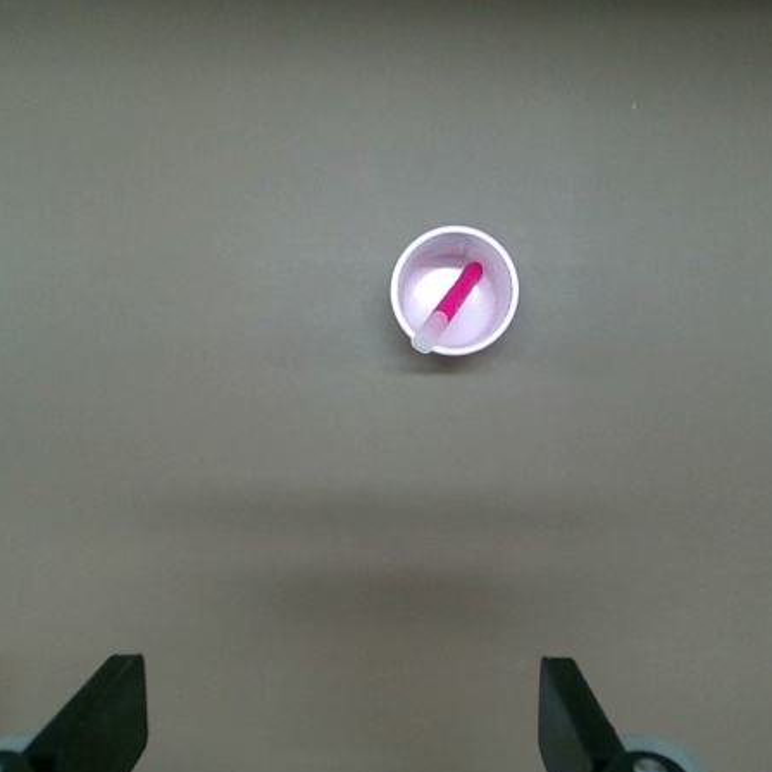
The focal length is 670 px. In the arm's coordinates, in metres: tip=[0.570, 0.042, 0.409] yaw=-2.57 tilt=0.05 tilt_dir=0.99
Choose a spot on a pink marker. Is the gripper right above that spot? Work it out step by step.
Pink marker: pixel (429, 333)
Spot straight below the gripper: (399, 439)
Error right in the picture ≈ 0.027 m
Error up in the picture ≈ 0.088 m
Picture right, in the arm's axes = (cos(yaw), sin(yaw)) = (cos(-2.57), sin(-2.57)) = (-0.841, -0.541)
Picture up, in the arm's axes = (-sin(yaw), cos(yaw)) = (0.541, -0.841)
Move = error right × picture right + error up × picture up = 0.027 × (-0.841, -0.541) + 0.088 × (0.541, -0.841) = (0.025, -0.089) m
Goal = tip + move = (0.570, 0.042) + (0.025, -0.089) = (0.595, -0.047) m
Distance to move = √(0.025² + (-0.089)²) = 0.092 m
Lined up (within 0.02 m)? 0.092 ≥ 0.02, so no
